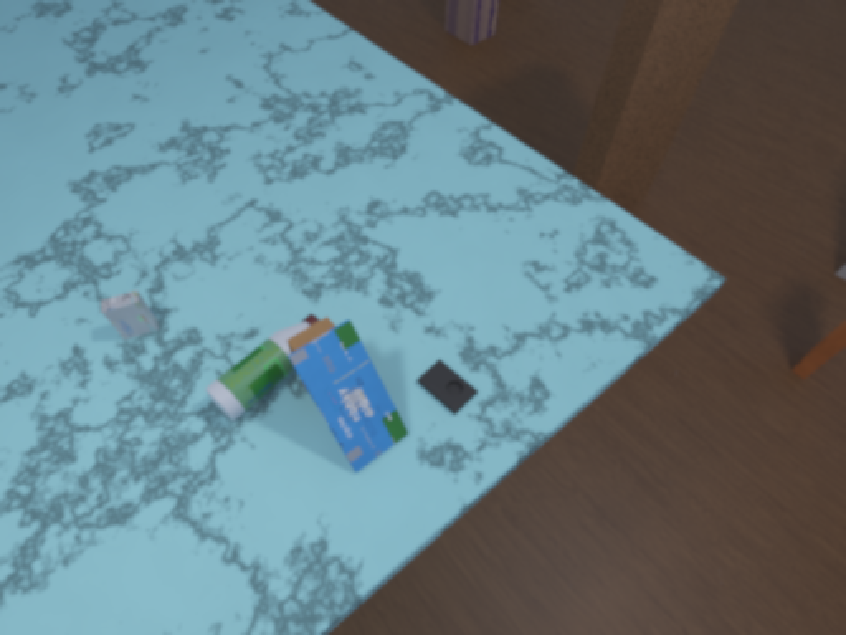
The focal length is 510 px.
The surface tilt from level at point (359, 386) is 50 degrees.
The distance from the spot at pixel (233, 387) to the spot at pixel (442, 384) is 9.1 inches.
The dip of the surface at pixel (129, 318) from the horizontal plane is 90 degrees.
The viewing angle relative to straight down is 36 degrees.
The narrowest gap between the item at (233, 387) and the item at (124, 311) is 5.4 inches.
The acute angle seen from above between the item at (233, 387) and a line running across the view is 49 degrees.
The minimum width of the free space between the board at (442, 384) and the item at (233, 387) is 5.0 inches.
